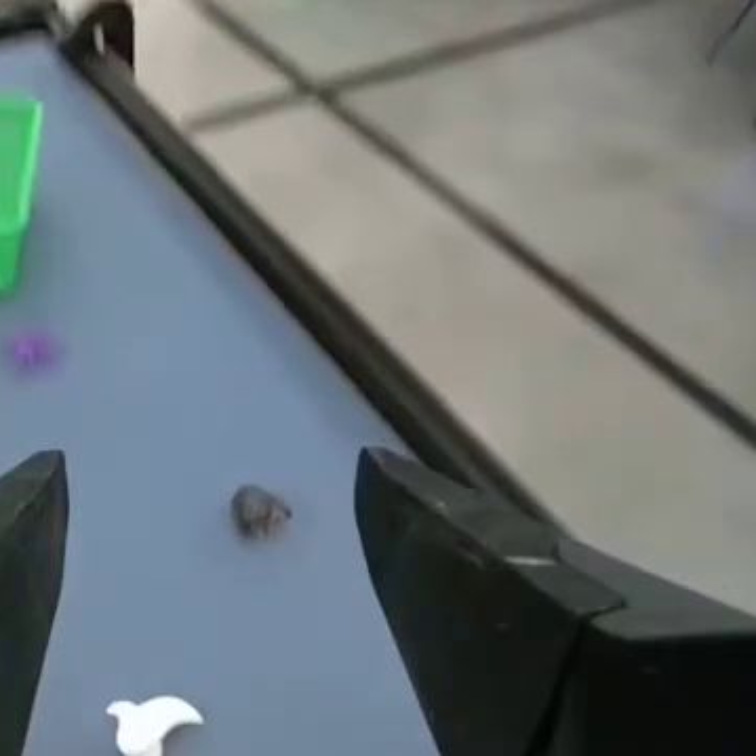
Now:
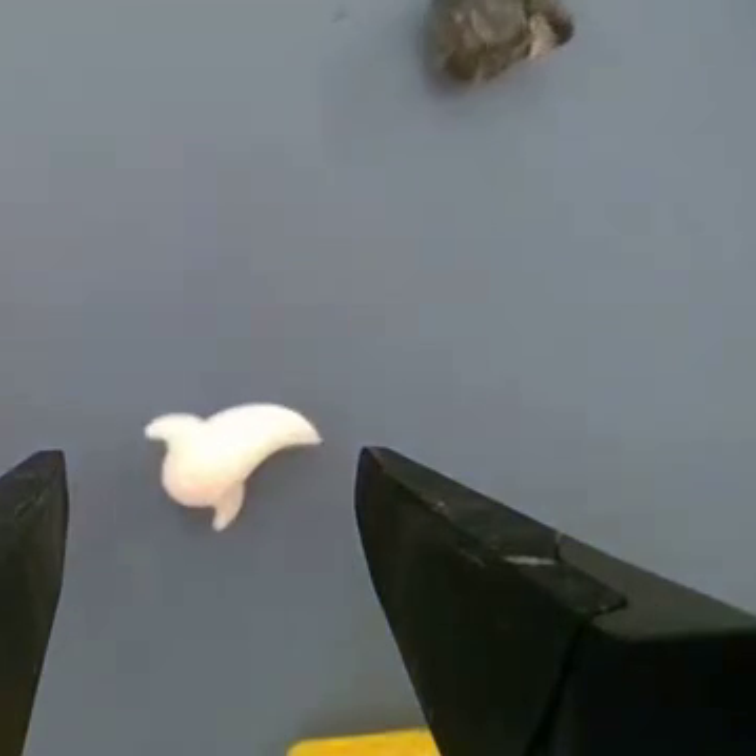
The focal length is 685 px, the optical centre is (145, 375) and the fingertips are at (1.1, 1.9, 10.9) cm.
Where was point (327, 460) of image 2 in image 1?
[210, 728]
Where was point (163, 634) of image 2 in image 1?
out of view
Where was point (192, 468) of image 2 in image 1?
[132, 734]
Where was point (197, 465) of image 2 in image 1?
[135, 732]
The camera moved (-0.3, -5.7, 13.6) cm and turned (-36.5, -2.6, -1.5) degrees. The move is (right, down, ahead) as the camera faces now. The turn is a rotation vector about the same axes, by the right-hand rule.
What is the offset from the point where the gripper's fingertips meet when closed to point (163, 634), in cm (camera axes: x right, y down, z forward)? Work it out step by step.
Match in image 1: out of view, so can't triangulate
Depth ≈ 13.6 cm
Right of the camera = (x - centre x) · depth / focal length = (163 - 145) · 13.6 / 685 = 0.4 cm
Down from the camera = (y - centre y) · depth / focal length = (634 - 375) · 13.6 / 685 = 5.1 cm
From the fingertips = (right, down, depth) - fingertips = (0.4, 5.1, 13.6) - (1.1, 1.9, 10.9) = (-0.7, 3.2, 2.7) cm
Would closing now pinch that exact spot? no
